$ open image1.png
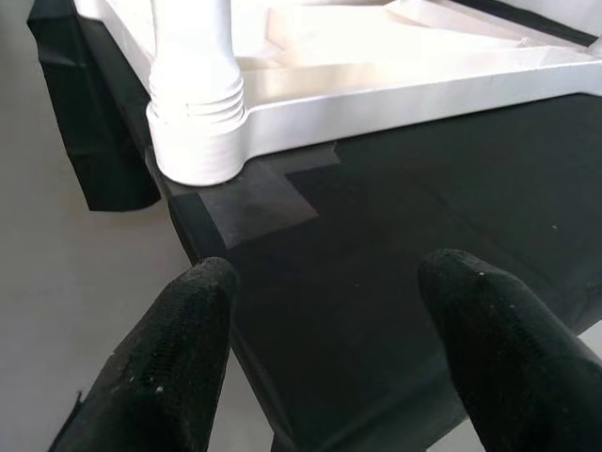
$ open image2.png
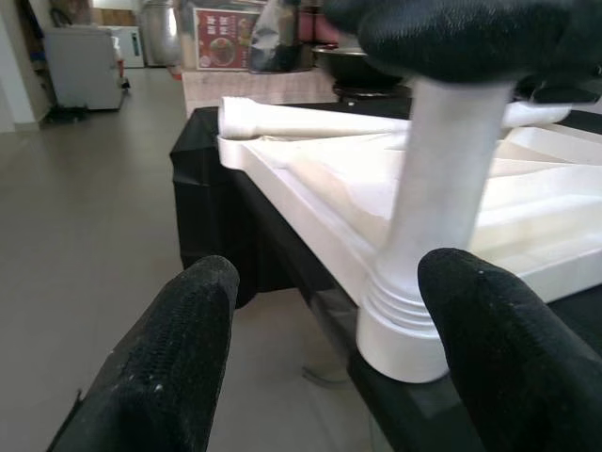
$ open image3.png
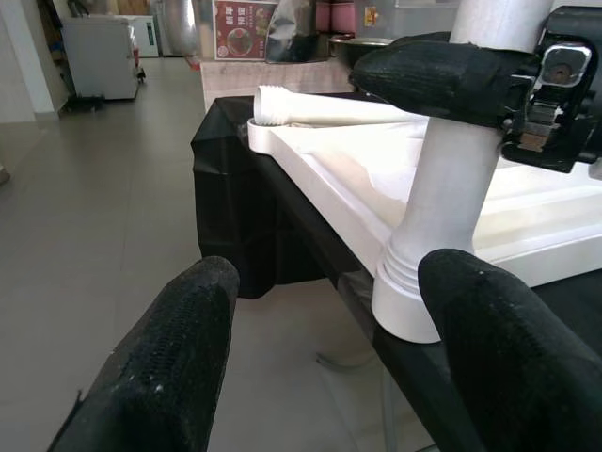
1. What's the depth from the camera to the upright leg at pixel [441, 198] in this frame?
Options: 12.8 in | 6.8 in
6.8 in
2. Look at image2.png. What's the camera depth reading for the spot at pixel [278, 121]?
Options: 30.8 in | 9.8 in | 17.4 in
17.4 in
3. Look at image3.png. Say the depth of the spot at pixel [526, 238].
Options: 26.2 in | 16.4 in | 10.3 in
10.3 in
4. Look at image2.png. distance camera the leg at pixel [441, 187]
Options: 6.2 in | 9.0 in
6.2 in
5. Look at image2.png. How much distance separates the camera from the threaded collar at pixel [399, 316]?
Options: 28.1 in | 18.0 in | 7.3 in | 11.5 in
7.3 in
